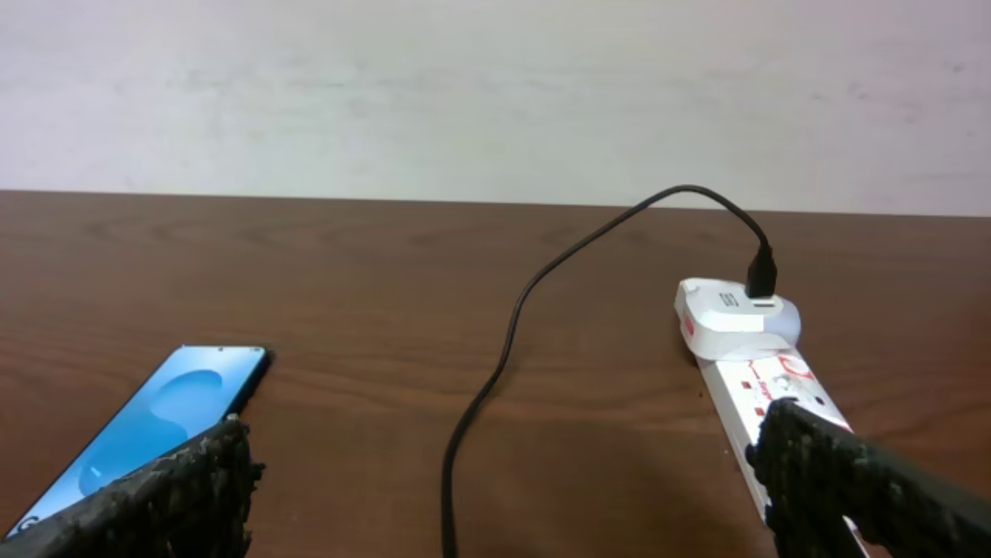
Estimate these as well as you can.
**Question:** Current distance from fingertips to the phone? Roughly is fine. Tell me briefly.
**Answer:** 32 centimeters from the fingertips.

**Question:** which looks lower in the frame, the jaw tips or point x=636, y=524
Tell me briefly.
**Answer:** In the frame, point x=636, y=524 appears lower than the jaw tips.

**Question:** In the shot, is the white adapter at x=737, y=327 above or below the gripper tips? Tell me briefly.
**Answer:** In the shot, the white adapter at x=737, y=327 is above the gripper tips.

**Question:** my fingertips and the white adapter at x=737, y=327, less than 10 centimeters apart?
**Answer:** nope

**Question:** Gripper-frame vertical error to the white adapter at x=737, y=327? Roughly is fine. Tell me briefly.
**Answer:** Shift 9 centimeters down.

